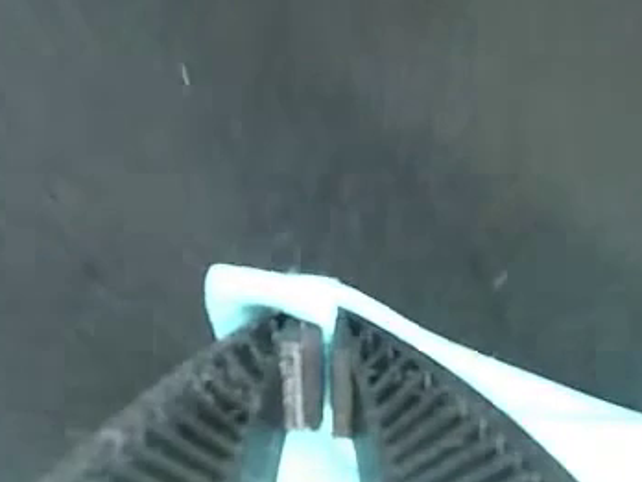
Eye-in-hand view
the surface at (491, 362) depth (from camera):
19.8 centimetres
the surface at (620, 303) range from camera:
19.8 centimetres
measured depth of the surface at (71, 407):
19.9 centimetres
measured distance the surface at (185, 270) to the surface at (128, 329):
1.9 centimetres
